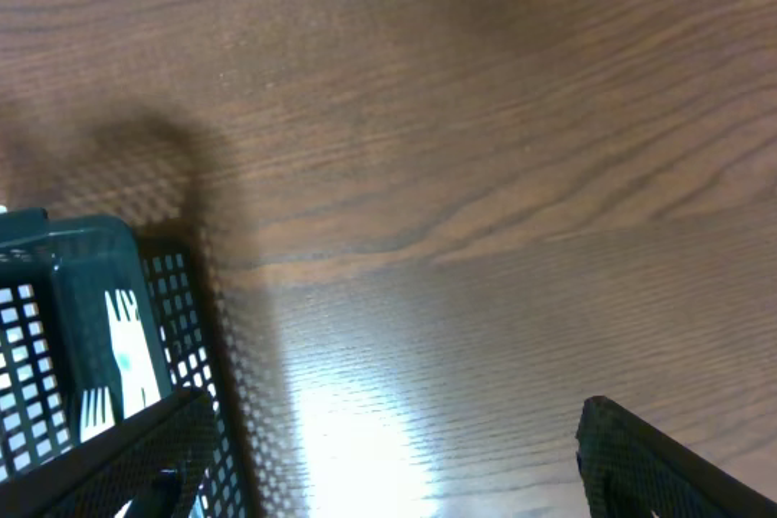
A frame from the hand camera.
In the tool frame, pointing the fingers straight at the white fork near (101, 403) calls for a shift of 20.2cm to the left and 15.3cm down.
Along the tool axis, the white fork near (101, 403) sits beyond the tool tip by 17.5cm.
